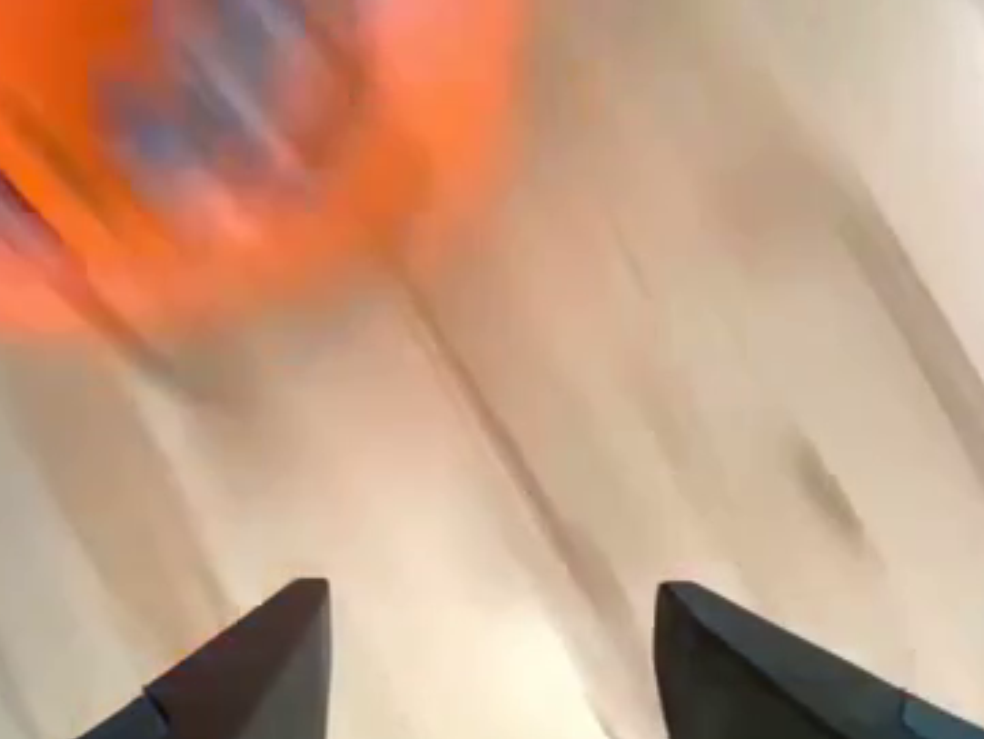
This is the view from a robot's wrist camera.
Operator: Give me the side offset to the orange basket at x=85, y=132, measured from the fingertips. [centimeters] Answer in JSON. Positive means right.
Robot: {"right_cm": -10.7}
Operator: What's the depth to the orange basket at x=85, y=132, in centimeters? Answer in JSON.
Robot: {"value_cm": 24.5}
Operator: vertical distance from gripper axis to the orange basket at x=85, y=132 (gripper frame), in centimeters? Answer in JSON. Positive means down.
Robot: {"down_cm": -6.1}
